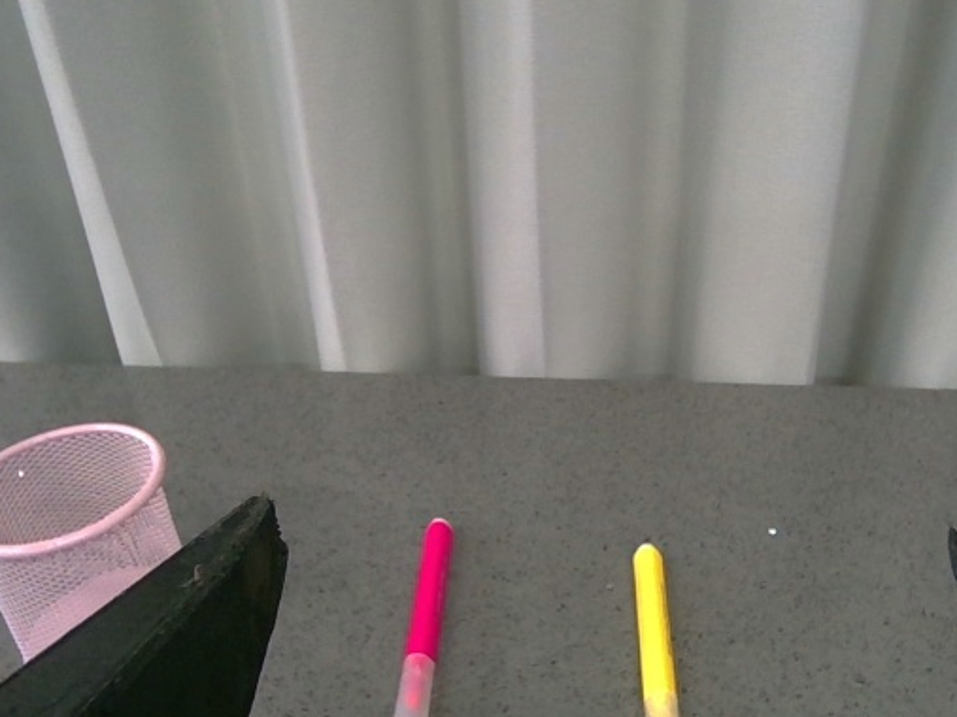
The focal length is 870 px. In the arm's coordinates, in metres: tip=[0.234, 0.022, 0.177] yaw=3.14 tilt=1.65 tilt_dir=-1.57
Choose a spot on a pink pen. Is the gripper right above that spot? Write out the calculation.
Pink pen: pixel (425, 623)
Going straight down, the gripper lands: below the picture
Error right in the picture ≈ -0.065 m
Error up in the picture ≈ 0.245 m
Picture right, in the arm's axes = (cos(yaw), sin(yaw)) = (cos(3.14), sin(3.14)) = (-1.000, 0.002)
Picture up, in the arm's axes = (-sin(yaw), cos(yaw)) = (-0.002, -1.000)
Move = error right × picture right + error up × picture up = -0.065 × (-1.000, 0.002) + 0.245 × (-0.002, -1.000) = (0.065, -0.245) m
New position = tip + move = (0.234, 0.022) + (0.065, -0.245) = (0.299, -0.223) m
Distance to move = √(0.065² + (-0.245)²) = 0.253 m
Lined up (within 0.02 m)? 0.253 ≥ 0.02, so no
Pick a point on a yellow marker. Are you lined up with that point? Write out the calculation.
Yellow marker: pixel (654, 653)
Going straight down, the gripper lands: below the picture
Error right in the picture ≈ 0.046 m
Error up in the picture ≈ 0.225 m
Picture right, in the arm's axes = (cos(yaw), sin(yaw)) = (cos(3.14), sin(3.14)) = (-1.000, 0.002)
Picture up, in the arm's axes = (-sin(yaw), cos(yaw)) = (-0.002, -1.000)
Move = error right × picture right + error up × picture up = 0.046 × (-1.000, 0.002) + 0.225 × (-0.002, -1.000) = (-0.046, -0.225) m
New position = tip + move = (0.234, 0.022) + (-0.046, -0.225) = (0.188, -0.203) m
Distance to move = √((-0.046)² + (-0.225)²) = 0.230 m
Lined up (within 0.02 m)? 0.230 ≥ 0.02, so no
